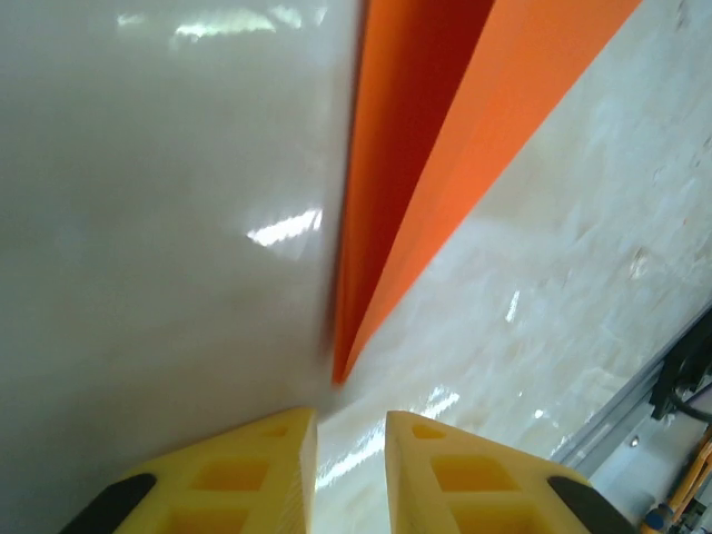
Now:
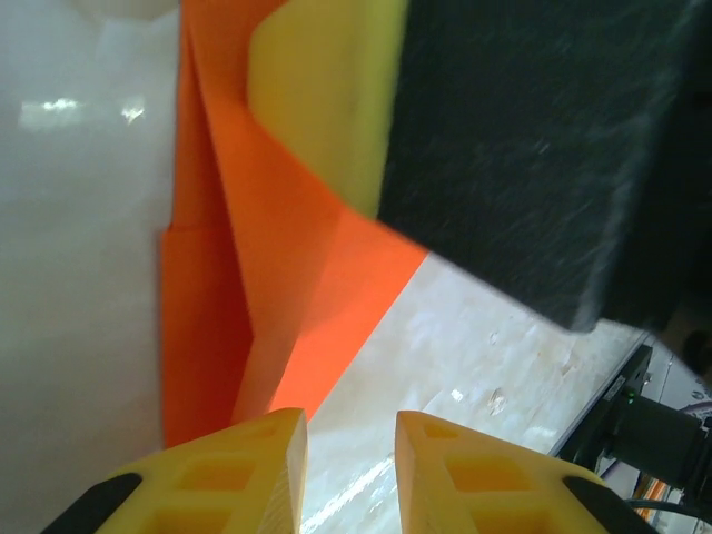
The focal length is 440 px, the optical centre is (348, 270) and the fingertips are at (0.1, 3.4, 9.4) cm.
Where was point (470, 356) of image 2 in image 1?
[631, 190]
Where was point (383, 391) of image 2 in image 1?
[551, 197]
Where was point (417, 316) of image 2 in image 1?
[603, 103]
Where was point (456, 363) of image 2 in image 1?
[619, 192]
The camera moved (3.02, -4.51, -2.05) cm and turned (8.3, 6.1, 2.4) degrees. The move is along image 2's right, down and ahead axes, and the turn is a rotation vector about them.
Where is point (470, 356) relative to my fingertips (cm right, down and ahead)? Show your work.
In image 1: (631, 190)
Lens distortion: small
Without the rotation = (631, 190) rotated by (-8.3, -6.1, -2.4) degrees = (563, 247)
Shift in y = 247 - 356 = -109 px
Pixels from centre = 247 - 270 = -23 px
Depth = (focal length * move down - pixels from centre * move ahead) / shift = (440 * (-4.51) - (-23) * (-2.05)) / (-109) = (-1984.4 - 47.15) / (-109) = -2031.55 / (-109) = 18.6 cm
Right of the camera = (x - centre x) * depth / focal length = (470 - 348) * 18.6 / 440 = 5.2 cm
Down from the camera = (y - centre y) * depth / focal length = (356 - 270) * 18.6 / 440 = 3.6 cm
Offset = (right, down, depth) - fingertips = (5.2, 3.6, 18.6) - (0.1, 3.4, 9.4) = (5.1, 0.2, 9.2) cm
Would the fingertips close on that exact spot? no
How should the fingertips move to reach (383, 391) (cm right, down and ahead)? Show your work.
In image 1: (551, 197)
Lens distortion: small
Without the rotation = (551, 197) rotated by (-8.3, -6.1, -2.4) degrees = (492, 256)
Shift in y = 256 - 391 = -135 px
Pixels from centre = 256 - 270 = -14 px
Depth = (focal length * move down - pixels from centre * move ahead) / shift = (440 * (-4.51) - (-14) * (-2.05)) / (-135) = (-1984.4 - 28.7) / (-135) = -2013.1 / (-135) = 14.9 cm
Right of the camera = (x - centre x) * depth / focal length = (383 - 348) * 14.9 / 440 = 1.2 cm
Down from the camera = (y - centre y) * depth / focal length = (391 - 270) * 14.9 / 440 = 4.1 cm
Offset = (right, down, depth) - fingertips = (1.2, 4.1, 14.9) - (0.1, 3.4, 9.4) = (1.1, 0.7, 5.5) cm
Would the fingertips close on that exact spot? no
